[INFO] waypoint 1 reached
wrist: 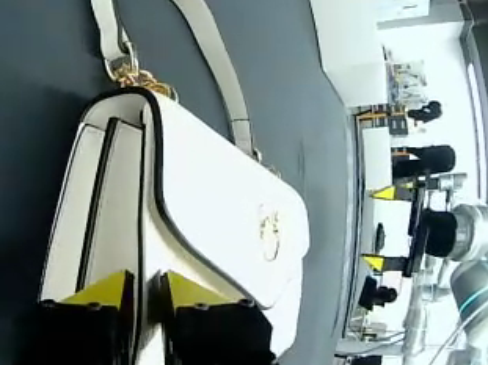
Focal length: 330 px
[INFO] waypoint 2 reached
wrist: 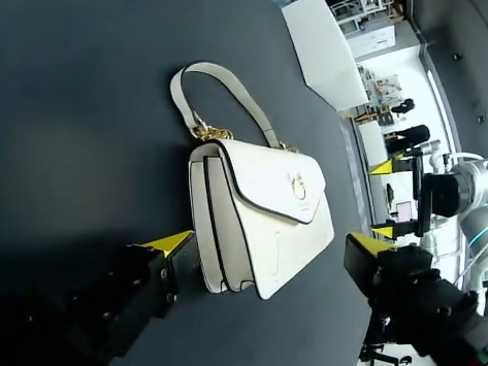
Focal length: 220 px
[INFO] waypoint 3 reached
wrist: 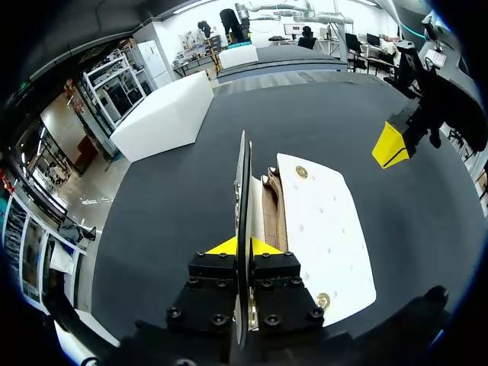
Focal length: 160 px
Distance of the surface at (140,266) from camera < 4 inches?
No.
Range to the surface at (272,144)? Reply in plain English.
It's roughly 15.0 inches from the lens.
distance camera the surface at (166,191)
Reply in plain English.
Looks like 14.6 inches.
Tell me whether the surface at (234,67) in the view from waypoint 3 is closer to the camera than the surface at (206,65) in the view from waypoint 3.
Yes.
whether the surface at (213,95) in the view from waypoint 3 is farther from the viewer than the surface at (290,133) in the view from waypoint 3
Yes.
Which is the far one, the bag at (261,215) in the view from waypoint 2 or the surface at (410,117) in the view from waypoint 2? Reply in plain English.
The surface at (410,117) in the view from waypoint 2 is further away.
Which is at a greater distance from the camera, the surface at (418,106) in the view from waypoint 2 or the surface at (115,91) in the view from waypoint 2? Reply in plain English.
The surface at (418,106) in the view from waypoint 2 lies farther out.
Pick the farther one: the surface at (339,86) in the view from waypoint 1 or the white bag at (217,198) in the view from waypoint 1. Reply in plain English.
The surface at (339,86) in the view from waypoint 1, it's more distant.
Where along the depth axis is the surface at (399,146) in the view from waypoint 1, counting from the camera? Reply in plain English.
Looks like 193.7 inches.
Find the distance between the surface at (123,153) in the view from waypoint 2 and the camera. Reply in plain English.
Approximately 6.1 inches.
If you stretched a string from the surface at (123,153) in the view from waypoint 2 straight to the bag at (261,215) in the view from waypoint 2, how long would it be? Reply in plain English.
Roughly 5.0 inches in a straight line.
